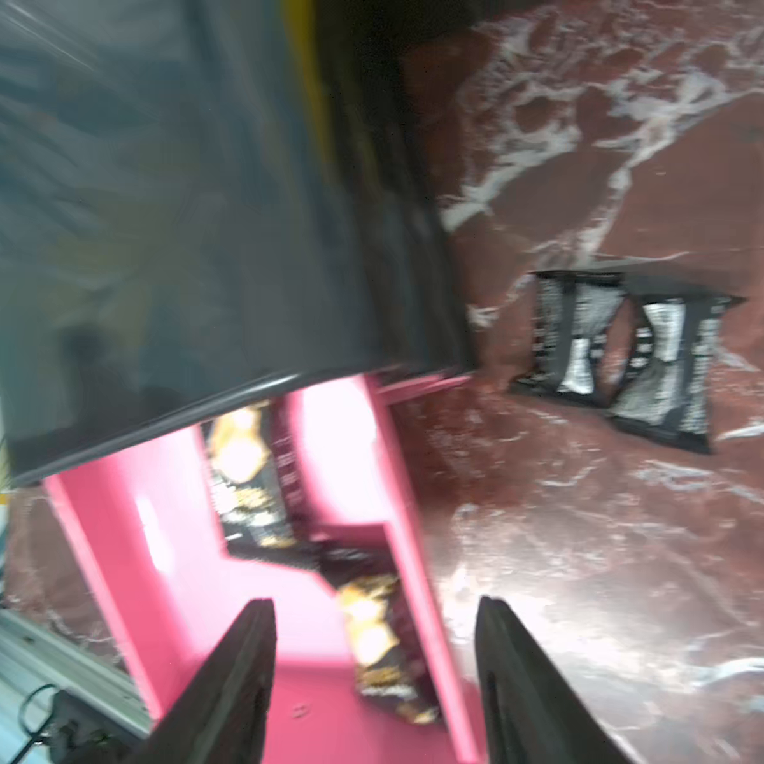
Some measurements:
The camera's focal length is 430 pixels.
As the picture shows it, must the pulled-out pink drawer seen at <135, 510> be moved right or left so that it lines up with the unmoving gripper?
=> right
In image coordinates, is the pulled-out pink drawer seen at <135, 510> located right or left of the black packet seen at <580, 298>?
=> left
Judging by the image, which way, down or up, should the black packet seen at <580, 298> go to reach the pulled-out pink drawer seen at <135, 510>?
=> down
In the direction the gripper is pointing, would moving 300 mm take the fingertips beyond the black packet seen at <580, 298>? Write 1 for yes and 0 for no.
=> 1
